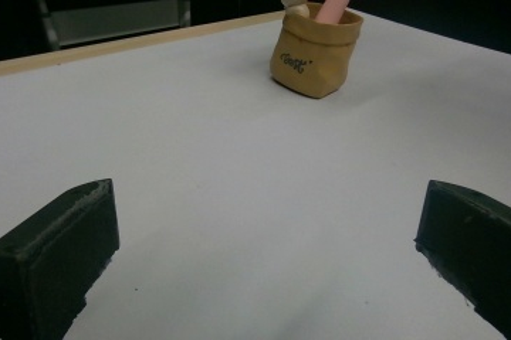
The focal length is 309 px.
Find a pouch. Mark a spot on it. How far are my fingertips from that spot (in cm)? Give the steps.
Where the fingertips would meet: at (266, 190), depth ≈ 11.4 cm
Pouch: at (315, 60), depth ≈ 30.6 cm
Forward = object depth - fingertip depth = 30.6 - 11.4 = 19.2 cm
Right of the fingertips ≈ 6.6 cm
Down from the fingertips ≈ -11.7 cm
Distance = √(forward² + right² + down²) = √(19.2² + 6.6² + (-11.7)²) = 23.4 cm
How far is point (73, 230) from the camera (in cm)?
6.6
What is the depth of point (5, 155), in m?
0.224
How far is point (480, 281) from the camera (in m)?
0.069
